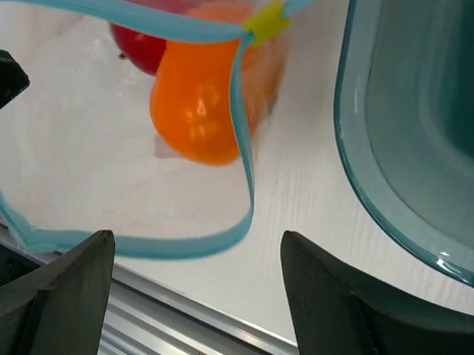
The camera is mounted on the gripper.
> To push the blue-tinted tray near [417, 146] off the nearer of the photo's left and right edges, which side of it do I poke, left or right?
Left.
> After a top-bottom mirror of this image, would the part of the blue-tinted tray near [417, 146] sit in the right or left half?
Right.
